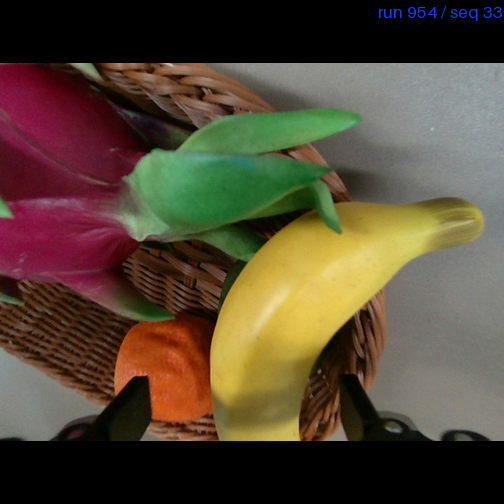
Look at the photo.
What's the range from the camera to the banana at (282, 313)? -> That's 110 millimeters.
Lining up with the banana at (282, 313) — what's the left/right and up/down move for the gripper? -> Roughly 16 millimeters to the right and 49 millimeters up.
